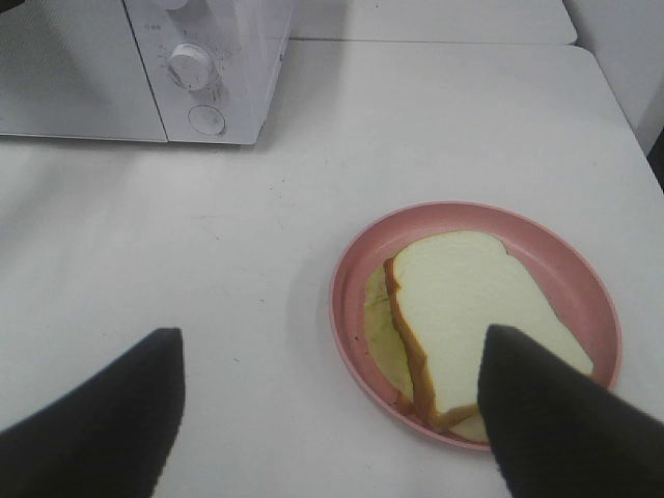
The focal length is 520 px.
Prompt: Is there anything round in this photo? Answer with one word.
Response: Yes

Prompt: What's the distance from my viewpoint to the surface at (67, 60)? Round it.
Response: approximately 48 cm

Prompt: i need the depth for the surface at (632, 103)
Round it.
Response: approximately 57 cm

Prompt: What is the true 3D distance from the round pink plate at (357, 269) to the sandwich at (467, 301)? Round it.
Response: approximately 10 cm

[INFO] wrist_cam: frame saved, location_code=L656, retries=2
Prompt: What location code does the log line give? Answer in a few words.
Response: Location code L656

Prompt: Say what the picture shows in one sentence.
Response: A sandwich sits on a round pink plate on a pale grey surface, with a grey panel with round knobs at the top left and dark gripper fingers at the bottom.

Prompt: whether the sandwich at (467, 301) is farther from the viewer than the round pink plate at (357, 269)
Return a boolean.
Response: false

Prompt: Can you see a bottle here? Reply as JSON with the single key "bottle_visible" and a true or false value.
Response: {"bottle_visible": false}

